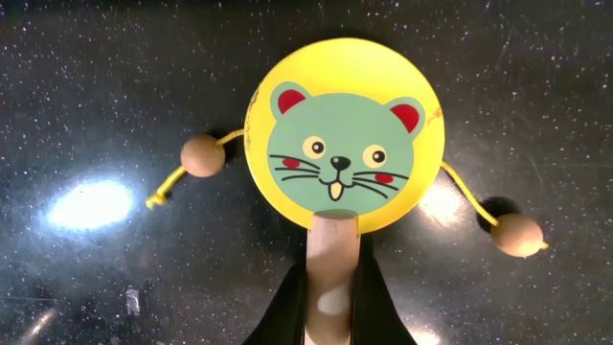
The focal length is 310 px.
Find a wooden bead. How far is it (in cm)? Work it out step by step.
Pixel: (203, 153)
Edge pixels: (181, 156), (224, 156)
Size in the image = 224 - 181 = 43 px
Physical size: about 1.2 cm
Depth = focal length * physical size / size in the image = 310 * 1.2 / 43 = 8.7 cm
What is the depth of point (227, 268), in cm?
10.9
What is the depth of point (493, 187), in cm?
9.3
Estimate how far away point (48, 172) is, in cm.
10.3
